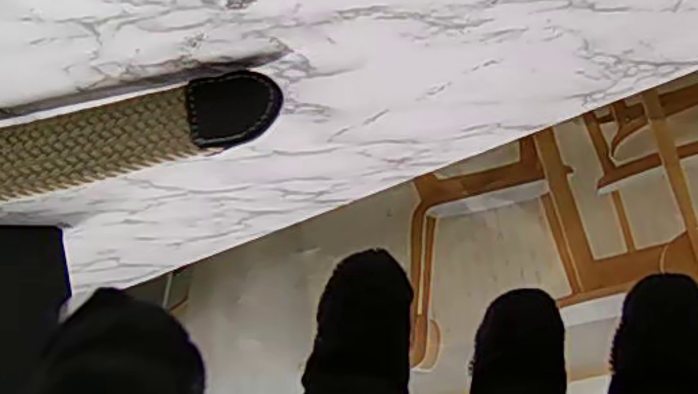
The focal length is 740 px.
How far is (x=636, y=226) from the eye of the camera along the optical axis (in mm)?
586

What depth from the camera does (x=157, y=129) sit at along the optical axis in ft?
1.022

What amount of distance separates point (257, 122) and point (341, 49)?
4.4 cm

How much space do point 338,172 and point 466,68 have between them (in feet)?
0.556

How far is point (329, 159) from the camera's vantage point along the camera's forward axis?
1.506ft

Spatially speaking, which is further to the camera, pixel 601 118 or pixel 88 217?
pixel 601 118

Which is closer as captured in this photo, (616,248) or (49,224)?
(49,224)

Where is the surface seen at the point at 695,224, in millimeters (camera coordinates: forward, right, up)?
(558, 279, -21)

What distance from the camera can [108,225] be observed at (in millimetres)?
522

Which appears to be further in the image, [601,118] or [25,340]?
[601,118]

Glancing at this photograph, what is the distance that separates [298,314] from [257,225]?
191 mm

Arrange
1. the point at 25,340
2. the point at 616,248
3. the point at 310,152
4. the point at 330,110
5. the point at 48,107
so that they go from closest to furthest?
1. the point at 48,107
2. the point at 330,110
3. the point at 310,152
4. the point at 25,340
5. the point at 616,248

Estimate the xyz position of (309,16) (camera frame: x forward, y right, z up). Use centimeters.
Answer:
(27.1, -1.2, 6.3)

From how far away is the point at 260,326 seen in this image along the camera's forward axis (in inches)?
31.41

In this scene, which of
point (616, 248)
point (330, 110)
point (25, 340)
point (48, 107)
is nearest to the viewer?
point (48, 107)

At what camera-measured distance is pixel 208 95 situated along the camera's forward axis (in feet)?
0.992

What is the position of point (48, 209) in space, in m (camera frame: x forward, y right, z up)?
(0.459, -0.168, -0.008)

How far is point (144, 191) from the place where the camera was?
1.520 feet

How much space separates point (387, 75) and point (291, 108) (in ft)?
0.165

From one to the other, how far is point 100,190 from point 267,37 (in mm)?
198

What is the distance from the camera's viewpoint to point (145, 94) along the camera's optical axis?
0.311m

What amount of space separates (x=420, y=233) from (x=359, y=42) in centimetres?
42.0

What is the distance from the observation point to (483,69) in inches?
13.91
